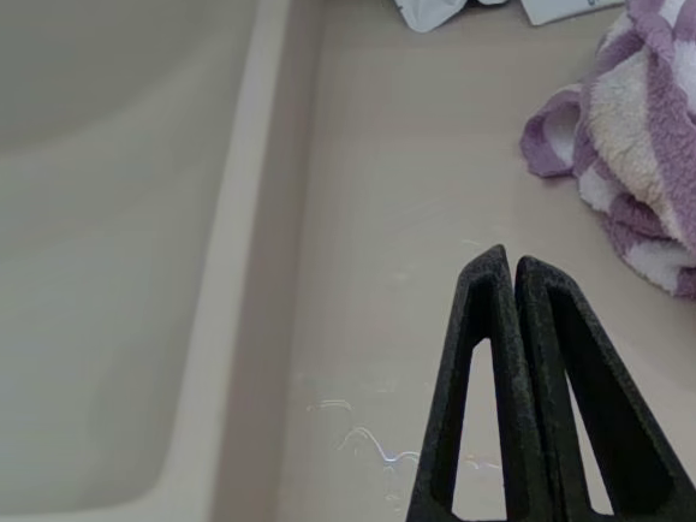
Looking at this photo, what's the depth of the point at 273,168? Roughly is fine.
0.32 m
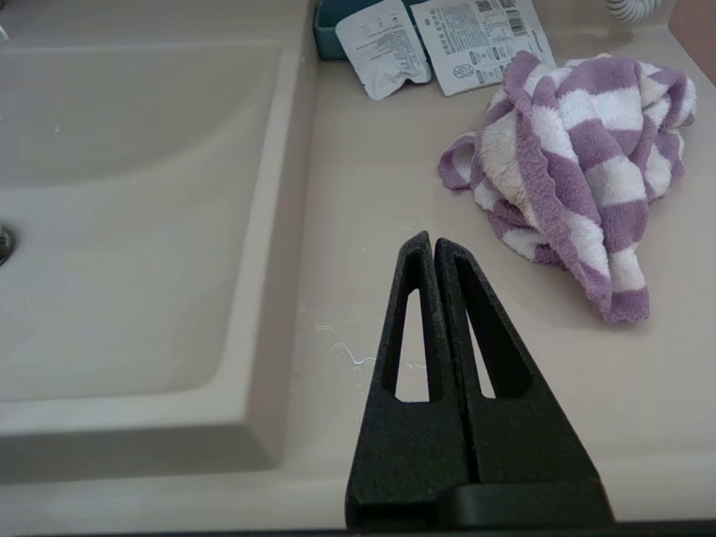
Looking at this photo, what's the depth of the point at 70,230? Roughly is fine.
0.45 m
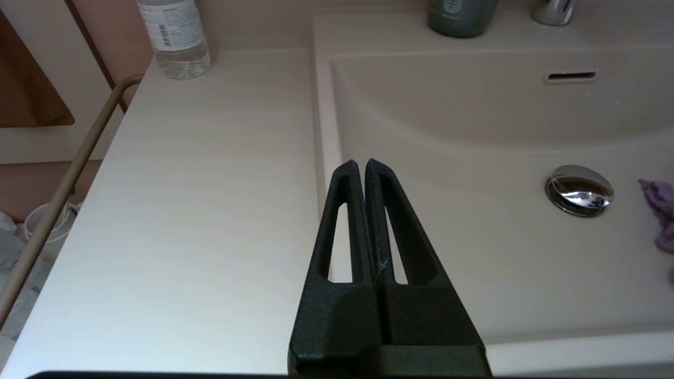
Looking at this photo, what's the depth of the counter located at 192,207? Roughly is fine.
0.32 m
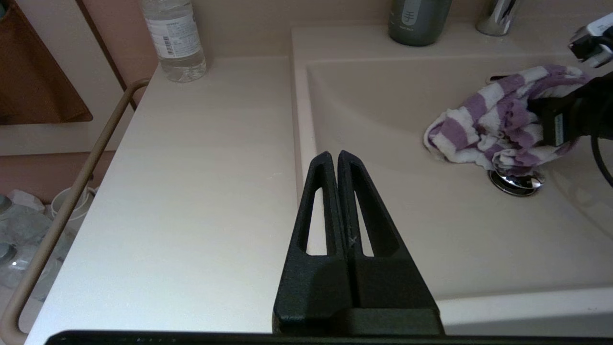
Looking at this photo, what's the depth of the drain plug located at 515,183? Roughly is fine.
0.41 m
